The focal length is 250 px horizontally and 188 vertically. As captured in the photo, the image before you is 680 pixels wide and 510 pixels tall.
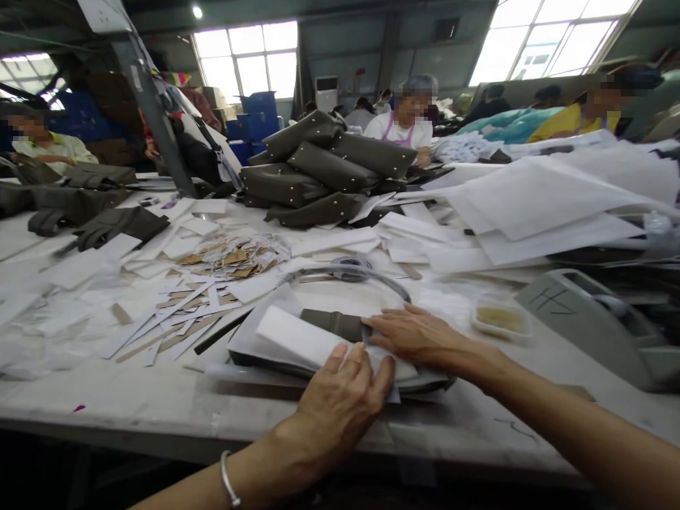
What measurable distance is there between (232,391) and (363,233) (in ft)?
1.790

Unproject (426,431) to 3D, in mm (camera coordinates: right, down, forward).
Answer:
(102, 290, 329)

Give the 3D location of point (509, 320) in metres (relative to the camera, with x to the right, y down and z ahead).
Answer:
(0.284, 0.151, 0.490)

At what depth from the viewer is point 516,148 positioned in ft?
3.539

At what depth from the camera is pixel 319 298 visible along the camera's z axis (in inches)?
19.42

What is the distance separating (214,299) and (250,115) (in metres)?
4.651

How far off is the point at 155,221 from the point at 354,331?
71.8 cm

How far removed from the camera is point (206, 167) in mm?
759

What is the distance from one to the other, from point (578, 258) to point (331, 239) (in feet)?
1.625

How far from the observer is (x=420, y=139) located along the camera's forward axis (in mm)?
1551

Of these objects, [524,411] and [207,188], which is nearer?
[524,411]

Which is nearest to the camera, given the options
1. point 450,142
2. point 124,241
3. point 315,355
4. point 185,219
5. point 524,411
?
point 524,411

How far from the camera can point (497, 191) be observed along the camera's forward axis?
0.629 m

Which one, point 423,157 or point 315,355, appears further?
point 423,157

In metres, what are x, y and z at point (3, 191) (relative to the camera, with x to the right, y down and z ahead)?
(-1.530, -0.387, 0.875)

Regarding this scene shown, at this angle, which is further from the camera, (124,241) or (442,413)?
(124,241)

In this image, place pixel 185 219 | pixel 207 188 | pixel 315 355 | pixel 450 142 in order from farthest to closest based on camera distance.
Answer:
pixel 450 142
pixel 207 188
pixel 185 219
pixel 315 355

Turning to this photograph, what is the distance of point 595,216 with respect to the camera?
1.778 feet

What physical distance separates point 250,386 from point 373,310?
259 mm

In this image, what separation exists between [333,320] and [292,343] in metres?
0.123

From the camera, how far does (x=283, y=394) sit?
0.346 meters

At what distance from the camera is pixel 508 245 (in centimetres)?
59.0

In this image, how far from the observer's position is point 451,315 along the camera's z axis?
0.521 metres
